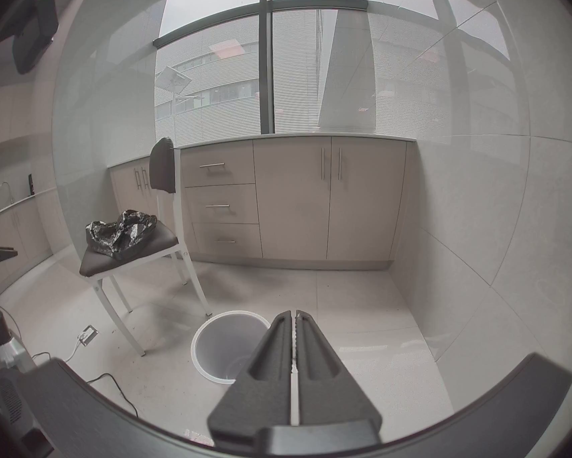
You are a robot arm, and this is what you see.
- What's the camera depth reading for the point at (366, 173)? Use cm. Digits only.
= 75.3
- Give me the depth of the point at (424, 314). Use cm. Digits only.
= 57.5
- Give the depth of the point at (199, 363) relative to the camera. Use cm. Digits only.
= 34.8
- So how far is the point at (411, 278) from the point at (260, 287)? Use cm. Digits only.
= 80.5
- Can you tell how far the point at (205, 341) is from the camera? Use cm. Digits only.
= 43.9
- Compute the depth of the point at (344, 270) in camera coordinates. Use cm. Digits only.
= 106.4
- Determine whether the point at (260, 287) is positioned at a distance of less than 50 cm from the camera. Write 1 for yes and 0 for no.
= 0
